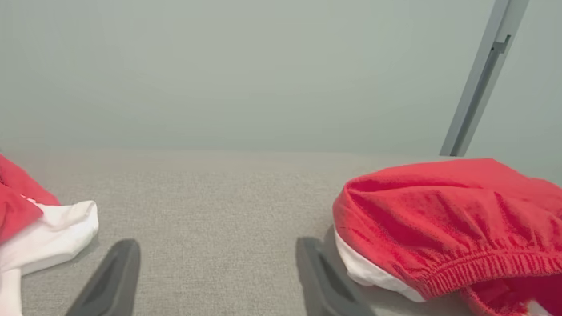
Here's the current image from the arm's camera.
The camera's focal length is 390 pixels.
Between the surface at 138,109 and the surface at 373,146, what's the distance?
~479mm

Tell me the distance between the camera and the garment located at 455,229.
~256mm

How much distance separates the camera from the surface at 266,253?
~290mm

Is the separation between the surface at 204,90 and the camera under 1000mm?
yes

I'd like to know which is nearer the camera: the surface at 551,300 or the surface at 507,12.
the surface at 551,300

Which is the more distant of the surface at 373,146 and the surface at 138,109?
the surface at 373,146

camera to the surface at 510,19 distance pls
~829mm

